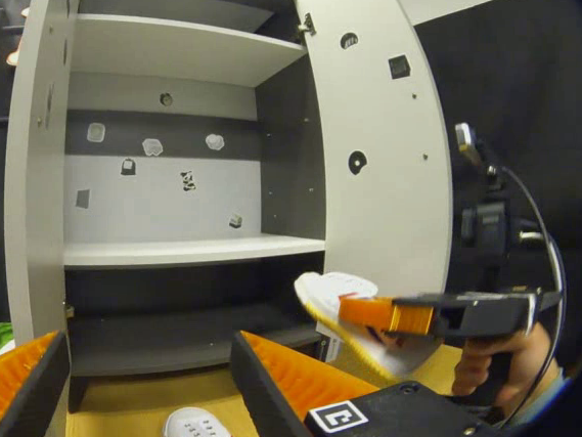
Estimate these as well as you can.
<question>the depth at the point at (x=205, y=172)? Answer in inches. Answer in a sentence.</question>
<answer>Along the camera's viewing axis, the point at (x=205, y=172) is 30.6 inches out.</answer>
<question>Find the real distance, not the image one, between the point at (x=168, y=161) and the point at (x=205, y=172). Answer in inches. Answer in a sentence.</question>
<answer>The Euclidean distance from the point at (x=168, y=161) to the point at (x=205, y=172) measures 3.9 inches.</answer>
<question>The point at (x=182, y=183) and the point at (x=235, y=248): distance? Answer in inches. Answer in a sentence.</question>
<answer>A string stretched from the point at (x=182, y=183) to the point at (x=235, y=248) would measure 12.1 inches.</answer>
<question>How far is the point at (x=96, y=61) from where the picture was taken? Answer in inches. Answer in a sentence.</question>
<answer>From the viewpoint of this photo, the point at (x=96, y=61) is 21.2 inches away.</answer>
